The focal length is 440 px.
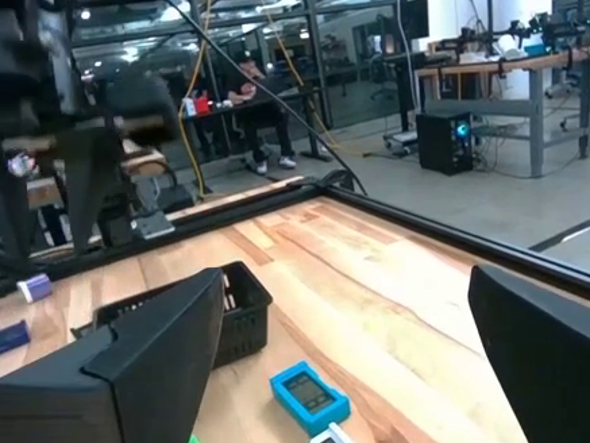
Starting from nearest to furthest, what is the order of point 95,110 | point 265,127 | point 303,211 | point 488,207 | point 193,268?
point 95,110 → point 193,268 → point 303,211 → point 488,207 → point 265,127

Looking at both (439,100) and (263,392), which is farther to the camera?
(439,100)

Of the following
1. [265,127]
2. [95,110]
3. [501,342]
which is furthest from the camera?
[265,127]

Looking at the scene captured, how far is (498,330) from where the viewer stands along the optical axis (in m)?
0.092

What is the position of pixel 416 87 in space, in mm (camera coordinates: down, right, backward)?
(-1163, 1054, -3737)

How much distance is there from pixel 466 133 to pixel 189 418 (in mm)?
3665

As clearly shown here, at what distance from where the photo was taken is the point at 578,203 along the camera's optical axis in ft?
8.455

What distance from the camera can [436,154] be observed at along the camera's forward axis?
353.3 cm

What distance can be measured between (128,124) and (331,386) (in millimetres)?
235

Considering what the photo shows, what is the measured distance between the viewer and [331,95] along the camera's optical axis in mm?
4625

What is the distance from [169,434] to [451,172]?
3.666 m

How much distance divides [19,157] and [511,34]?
350.9cm

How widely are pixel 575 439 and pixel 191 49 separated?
15.150ft

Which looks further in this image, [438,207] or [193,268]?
[438,207]

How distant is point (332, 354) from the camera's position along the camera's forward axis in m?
0.395

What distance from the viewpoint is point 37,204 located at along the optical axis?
63.05 inches

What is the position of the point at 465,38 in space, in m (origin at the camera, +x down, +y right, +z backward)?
(-1.423, 1.324, -3.323)

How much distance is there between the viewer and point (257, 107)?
4.631 meters

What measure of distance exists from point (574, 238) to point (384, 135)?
2664 mm

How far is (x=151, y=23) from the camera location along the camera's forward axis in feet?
13.570

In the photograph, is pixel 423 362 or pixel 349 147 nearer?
pixel 423 362

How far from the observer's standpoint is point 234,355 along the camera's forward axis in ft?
1.336

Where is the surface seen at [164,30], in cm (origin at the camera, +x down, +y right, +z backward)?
(-179.8, -122.7, -415.7)
